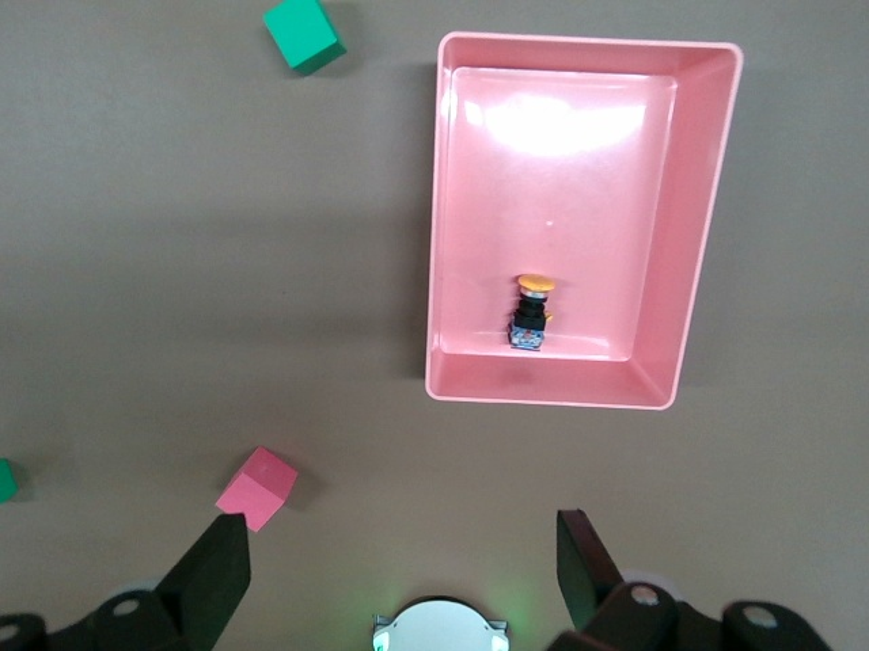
Question: To move the tray located at 705,219 toward the frame edge it is already nearest, should the wrist yaw right or left?
Answer: left

Question: To swap the places of the green cube located at 304,33 and the button located at 531,312, which way in the image must the button located at 531,312 move, right or left?
Answer: left

Question: If a robot asked for the item further right, in the camera's view, chose wrongly, which did it take, the button located at 531,312 or the green cube located at 304,33?
Answer: the green cube

